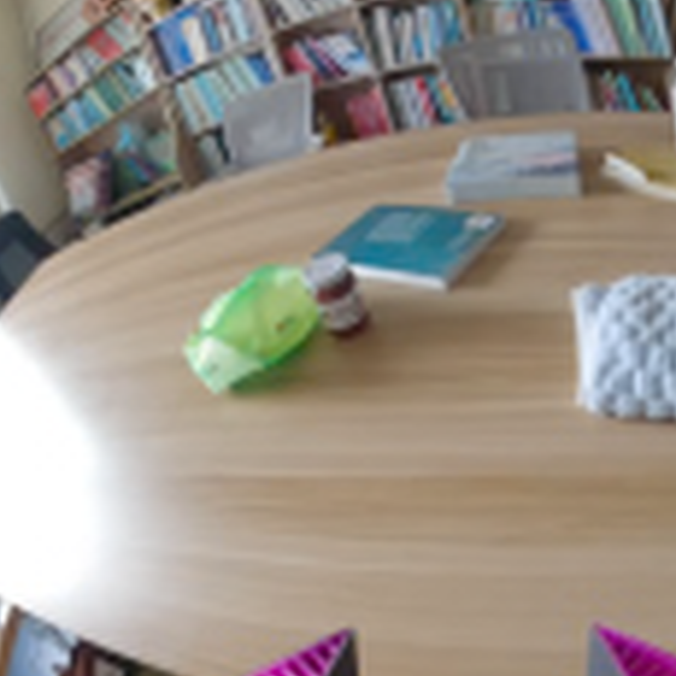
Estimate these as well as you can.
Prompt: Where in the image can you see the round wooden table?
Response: [390, 520]

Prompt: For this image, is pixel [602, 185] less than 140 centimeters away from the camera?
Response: Yes.

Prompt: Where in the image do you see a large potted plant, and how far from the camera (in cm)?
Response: I can't find the large potted plant in this picture.

